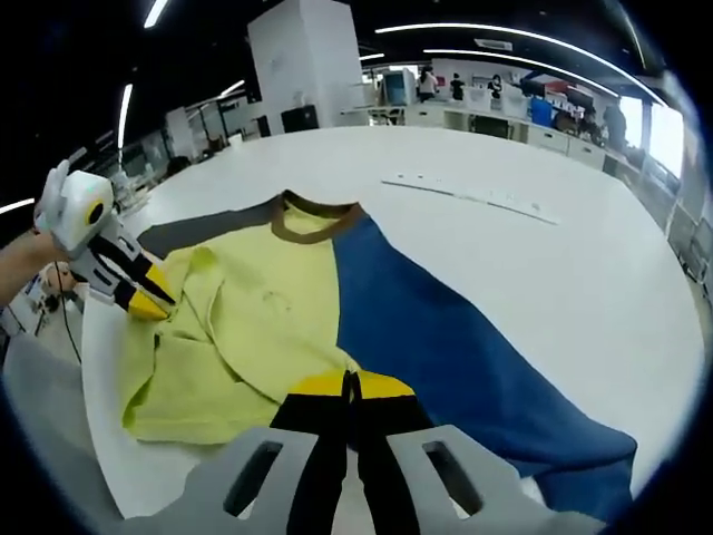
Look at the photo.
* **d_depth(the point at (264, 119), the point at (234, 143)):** 1604 mm
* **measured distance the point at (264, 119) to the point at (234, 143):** 2199 mm
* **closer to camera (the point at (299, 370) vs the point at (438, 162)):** the point at (299, 370)
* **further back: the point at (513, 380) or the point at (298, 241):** the point at (298, 241)
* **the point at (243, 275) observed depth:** 224 mm
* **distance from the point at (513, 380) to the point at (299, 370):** 141 mm
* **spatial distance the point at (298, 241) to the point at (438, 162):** 350 mm
